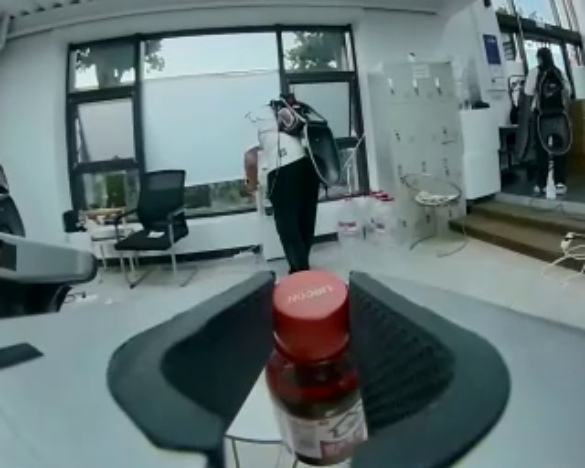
How far apart are the surface at (97,185) and the surface at (298,238) in real space, point to point?

2.67 metres

What's the depth to the surface at (417,216)?

2.78 metres

Estimate depth: the surface at (74,216).

2.92 metres

how far the surface at (417,216) from the surface at (74,216)

3.89 metres

